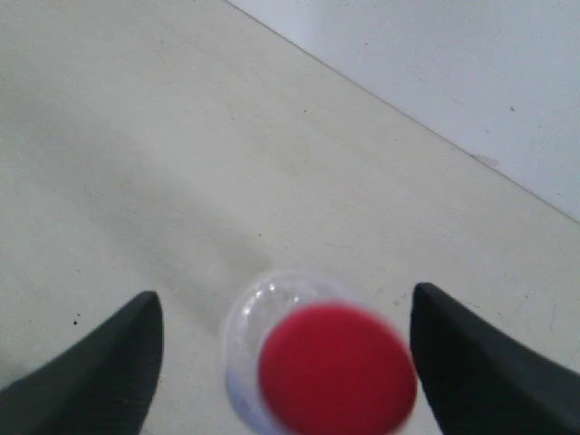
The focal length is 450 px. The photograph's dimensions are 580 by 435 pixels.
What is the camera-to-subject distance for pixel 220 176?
0.34 metres

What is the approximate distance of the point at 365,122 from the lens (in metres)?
0.37

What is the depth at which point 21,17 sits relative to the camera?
387 millimetres

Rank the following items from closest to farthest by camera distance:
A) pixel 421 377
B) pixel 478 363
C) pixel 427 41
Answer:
pixel 478 363 → pixel 421 377 → pixel 427 41

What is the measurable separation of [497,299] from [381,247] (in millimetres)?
89

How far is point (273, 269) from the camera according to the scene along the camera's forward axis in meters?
0.32

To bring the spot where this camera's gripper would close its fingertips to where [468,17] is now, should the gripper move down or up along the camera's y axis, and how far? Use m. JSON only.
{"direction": "up", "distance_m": 0.146}

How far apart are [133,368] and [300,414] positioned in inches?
1.41

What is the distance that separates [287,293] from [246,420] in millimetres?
84

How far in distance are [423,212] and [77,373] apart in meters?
0.30

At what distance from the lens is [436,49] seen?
0.31 m

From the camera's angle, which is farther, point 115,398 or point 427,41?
point 427,41

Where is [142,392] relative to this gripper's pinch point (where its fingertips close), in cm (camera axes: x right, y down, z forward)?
(-3.4, 0.9, -2.0)

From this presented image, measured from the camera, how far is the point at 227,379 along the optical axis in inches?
11.45

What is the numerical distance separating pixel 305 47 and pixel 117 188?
0.20 meters

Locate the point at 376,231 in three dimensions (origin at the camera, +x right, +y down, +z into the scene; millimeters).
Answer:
(66, 25, 337)

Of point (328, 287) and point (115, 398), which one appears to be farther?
point (328, 287)

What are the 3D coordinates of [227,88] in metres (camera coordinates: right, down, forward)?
(-0.052, -0.092, 0.375)

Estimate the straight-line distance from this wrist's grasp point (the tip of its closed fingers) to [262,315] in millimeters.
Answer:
194

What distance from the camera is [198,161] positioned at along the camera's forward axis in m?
0.35

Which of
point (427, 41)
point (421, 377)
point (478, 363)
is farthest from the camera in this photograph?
point (427, 41)

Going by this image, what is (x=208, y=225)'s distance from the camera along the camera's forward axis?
32.9 cm

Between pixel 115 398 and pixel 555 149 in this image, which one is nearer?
pixel 115 398

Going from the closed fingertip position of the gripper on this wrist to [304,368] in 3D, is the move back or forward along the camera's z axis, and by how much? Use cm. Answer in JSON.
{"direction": "back", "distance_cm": 2.6}

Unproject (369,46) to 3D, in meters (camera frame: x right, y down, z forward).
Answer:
(0.062, -0.117, 0.347)

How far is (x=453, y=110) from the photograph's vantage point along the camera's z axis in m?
0.34

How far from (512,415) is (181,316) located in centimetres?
25.9
